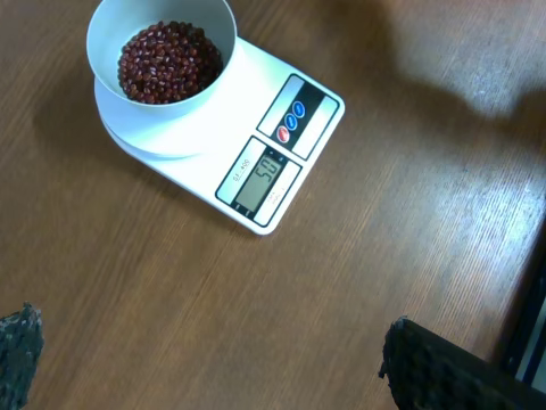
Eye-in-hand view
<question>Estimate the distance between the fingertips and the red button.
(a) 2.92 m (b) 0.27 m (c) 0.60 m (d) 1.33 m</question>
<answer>(b) 0.27 m</answer>
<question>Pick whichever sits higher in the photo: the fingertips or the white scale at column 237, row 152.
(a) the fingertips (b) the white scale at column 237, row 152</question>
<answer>(b) the white scale at column 237, row 152</answer>
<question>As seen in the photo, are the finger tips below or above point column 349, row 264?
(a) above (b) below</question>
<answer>(b) below</answer>
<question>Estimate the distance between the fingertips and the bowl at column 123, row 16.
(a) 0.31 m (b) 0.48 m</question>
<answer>(a) 0.31 m</answer>
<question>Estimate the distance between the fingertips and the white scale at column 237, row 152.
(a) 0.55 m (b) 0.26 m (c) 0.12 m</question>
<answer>(b) 0.26 m</answer>
